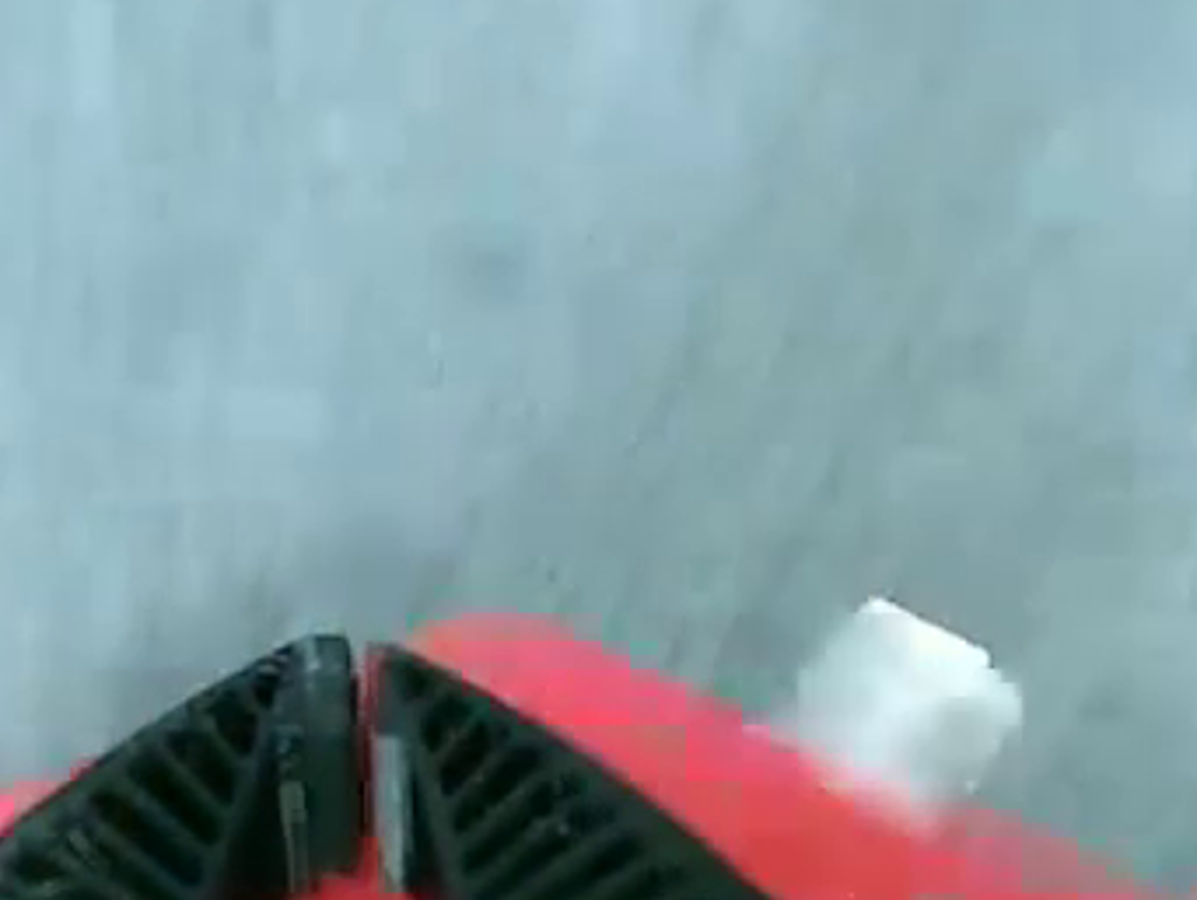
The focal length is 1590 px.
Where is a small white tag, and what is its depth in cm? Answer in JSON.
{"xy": [911, 695], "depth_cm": 18.1}
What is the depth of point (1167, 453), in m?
0.189
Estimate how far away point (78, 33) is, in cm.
17.6
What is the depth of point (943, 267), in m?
0.184
